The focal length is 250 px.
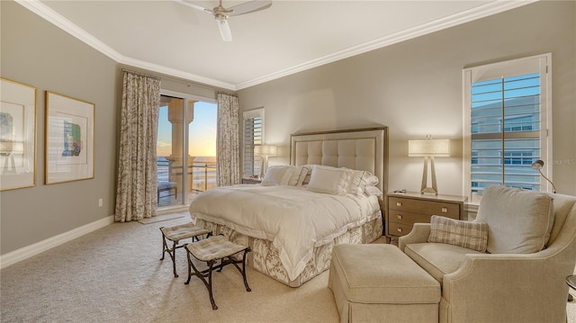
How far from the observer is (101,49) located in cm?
413

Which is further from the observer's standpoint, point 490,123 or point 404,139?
point 404,139

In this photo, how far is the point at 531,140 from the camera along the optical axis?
2.76 m

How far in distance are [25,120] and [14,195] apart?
0.90 meters

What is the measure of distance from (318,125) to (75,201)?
4.19 metres

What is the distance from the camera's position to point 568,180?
2.59 metres

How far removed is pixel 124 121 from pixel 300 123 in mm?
3333

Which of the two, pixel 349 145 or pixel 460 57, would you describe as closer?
pixel 460 57

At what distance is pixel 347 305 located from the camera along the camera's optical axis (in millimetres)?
1677

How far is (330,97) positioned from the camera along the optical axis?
4582mm

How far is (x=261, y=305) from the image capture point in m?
2.09

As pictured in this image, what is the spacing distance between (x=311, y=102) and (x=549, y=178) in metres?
3.51

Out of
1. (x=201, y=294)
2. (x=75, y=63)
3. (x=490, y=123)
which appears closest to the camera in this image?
(x=201, y=294)

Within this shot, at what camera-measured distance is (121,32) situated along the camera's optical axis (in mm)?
3703

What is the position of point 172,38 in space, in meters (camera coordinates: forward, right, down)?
(3.85, -1.81, -1.93)

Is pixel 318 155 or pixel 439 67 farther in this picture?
pixel 318 155

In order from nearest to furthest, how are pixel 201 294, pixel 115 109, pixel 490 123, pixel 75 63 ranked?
pixel 201 294 < pixel 490 123 < pixel 75 63 < pixel 115 109

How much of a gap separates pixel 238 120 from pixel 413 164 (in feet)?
14.2

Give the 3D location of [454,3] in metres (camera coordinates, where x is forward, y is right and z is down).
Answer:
(2.94, 1.99, -1.89)

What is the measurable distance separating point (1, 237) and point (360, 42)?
530 cm

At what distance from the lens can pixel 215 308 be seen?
2027 millimetres

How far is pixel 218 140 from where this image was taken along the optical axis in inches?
236

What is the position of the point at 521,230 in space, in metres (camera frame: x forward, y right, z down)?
(1.73, 1.64, 0.49)
